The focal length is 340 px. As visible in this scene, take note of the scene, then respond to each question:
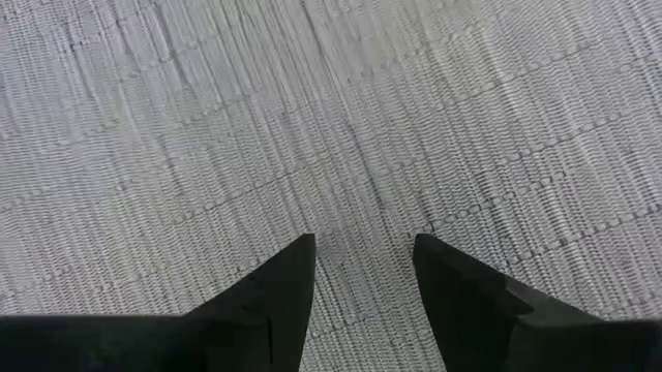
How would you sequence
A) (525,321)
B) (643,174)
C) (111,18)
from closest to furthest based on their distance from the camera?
(525,321) < (643,174) < (111,18)

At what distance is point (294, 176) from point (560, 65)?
0.312 feet

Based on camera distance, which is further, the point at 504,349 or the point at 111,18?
the point at 111,18

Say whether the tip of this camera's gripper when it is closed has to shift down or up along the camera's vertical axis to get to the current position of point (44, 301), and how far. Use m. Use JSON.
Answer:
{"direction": "down", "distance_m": 0.025}

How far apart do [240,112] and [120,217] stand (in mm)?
61

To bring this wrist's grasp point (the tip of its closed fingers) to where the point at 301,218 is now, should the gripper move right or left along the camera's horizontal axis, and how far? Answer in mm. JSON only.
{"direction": "left", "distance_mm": 21}

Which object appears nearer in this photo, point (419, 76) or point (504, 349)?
point (504, 349)

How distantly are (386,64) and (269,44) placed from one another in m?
0.042

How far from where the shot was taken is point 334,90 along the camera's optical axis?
0.114 meters

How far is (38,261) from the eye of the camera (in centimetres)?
12.8

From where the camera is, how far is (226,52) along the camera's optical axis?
12.0cm

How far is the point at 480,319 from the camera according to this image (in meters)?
0.068

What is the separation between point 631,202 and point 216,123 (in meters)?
0.140

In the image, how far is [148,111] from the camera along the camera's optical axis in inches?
4.87

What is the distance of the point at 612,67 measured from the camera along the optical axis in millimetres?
107

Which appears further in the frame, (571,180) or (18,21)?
(18,21)

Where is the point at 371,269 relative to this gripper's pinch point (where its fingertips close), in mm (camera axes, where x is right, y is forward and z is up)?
(3, 5, -9)

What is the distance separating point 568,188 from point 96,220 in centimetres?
16.7

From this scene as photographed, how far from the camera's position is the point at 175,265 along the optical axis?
0.401 ft

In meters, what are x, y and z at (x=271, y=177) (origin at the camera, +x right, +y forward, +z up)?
(-0.021, 0.118, 0.004)

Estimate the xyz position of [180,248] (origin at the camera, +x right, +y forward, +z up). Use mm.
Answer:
(-55, 122, -22)

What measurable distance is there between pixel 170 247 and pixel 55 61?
0.085m

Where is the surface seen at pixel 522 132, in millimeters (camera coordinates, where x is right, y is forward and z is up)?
(63, 109, 18)

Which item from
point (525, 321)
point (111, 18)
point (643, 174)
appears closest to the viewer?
point (525, 321)

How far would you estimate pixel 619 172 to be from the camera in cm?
10.6

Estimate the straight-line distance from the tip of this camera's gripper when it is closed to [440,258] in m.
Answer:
0.029

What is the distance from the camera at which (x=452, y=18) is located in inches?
4.31
